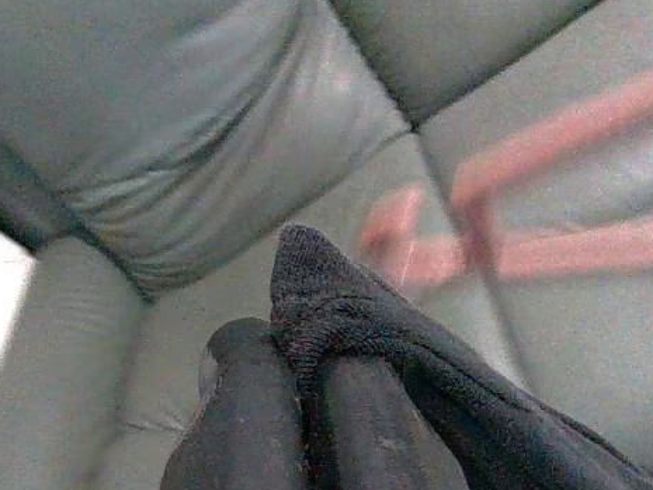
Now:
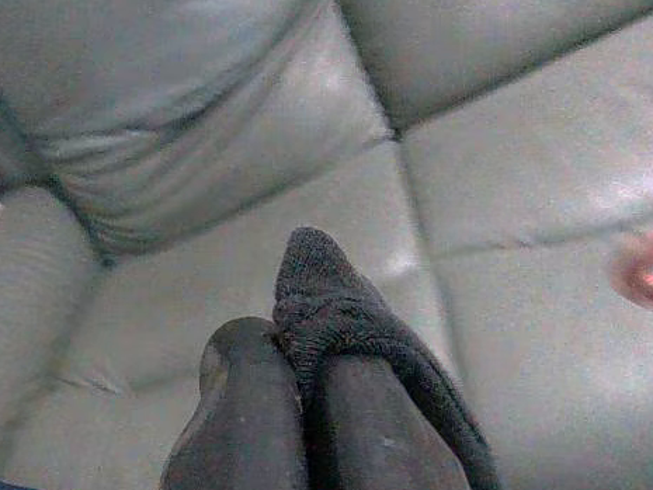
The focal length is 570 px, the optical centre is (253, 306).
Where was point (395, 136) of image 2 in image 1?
[413, 129]
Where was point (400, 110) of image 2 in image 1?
[414, 102]
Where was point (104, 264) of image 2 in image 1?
[146, 302]
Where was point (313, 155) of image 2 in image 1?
[334, 162]
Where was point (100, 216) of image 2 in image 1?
[135, 257]
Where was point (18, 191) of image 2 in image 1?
[53, 246]
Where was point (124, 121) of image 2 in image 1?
[142, 163]
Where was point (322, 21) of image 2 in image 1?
[321, 28]
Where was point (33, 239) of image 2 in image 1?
[75, 290]
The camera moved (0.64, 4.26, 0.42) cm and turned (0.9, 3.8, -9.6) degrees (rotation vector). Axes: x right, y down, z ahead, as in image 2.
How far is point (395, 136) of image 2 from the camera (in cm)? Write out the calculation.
Match in image 1: (413, 129)
Lens distortion: small
Without the rotation = (413, 129) rotated by (-0.9, -3.8, 9.6) degrees = (398, 167)
Shift in y = 167 - 136 = 31 px
Pixels from centre = 167 - 306 = -139 px
Depth = (focal length × move down - pixels from centre × move ahead) / shift = (570 × 4.26 - (-139) × 0.42) / 31 = (2428.2 - (-58.38)) / 31 = 2486.58 / 31 = 80.2 cm
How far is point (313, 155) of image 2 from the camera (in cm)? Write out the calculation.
Match in image 1: (334, 162)
Lens distortion: small
Without the rotation = (334, 162) rotated by (-0.9, -3.8, 9.6) degrees = (317, 185)
Shift in y = 185 - 155 = 30 px
Pixels from centre = 185 - 306 = -121 px
Depth = (focal length × move down - pixels from centre × move ahead) / shift = (570 × 4.26 - (-121) × 0.42) / 30 = (2428.2 - (-50.82)) / 30 = 2479.02 / 30 = 82.6 cm
